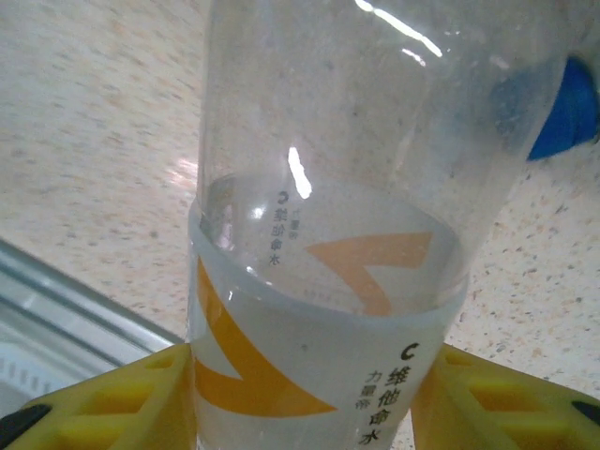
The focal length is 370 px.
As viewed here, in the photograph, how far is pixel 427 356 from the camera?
75 millimetres

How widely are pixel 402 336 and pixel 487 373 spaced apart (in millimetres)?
21

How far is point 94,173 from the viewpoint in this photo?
0.21m

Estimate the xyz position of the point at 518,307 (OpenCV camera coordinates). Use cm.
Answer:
(10.7, 3.9, 17.9)

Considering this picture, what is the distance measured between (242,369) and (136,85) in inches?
6.72

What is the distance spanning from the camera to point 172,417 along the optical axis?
2.56 inches

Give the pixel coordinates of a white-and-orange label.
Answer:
(320, 281)

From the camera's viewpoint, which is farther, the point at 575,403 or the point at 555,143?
the point at 555,143

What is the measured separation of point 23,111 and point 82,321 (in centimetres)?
14.2

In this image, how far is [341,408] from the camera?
74 millimetres

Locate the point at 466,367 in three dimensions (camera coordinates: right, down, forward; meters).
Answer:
(0.035, 0.029, 0.077)

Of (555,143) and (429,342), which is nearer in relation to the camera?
(429,342)

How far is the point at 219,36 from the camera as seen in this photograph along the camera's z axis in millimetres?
170

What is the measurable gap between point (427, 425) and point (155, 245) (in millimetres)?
186

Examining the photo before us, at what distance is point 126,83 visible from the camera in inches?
7.48

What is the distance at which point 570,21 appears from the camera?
5.40 inches

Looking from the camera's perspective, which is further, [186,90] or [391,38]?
[186,90]

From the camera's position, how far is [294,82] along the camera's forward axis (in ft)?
0.56
